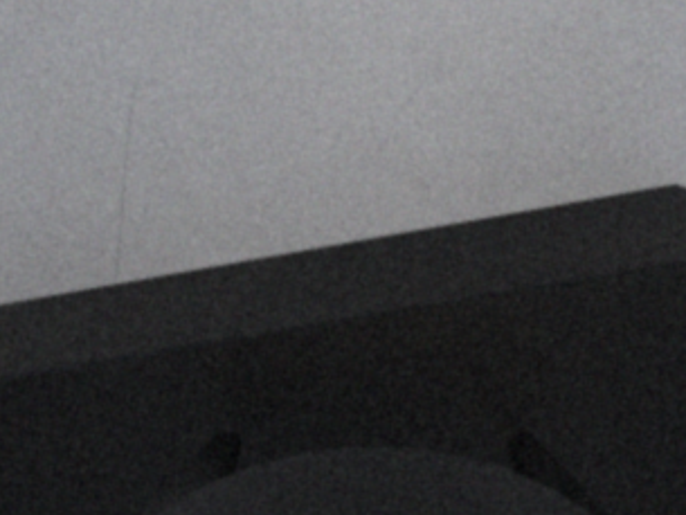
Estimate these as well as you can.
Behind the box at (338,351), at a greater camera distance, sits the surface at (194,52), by 0.06 m.
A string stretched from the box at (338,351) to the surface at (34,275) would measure 0.12 m.
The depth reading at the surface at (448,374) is 0.14 m.
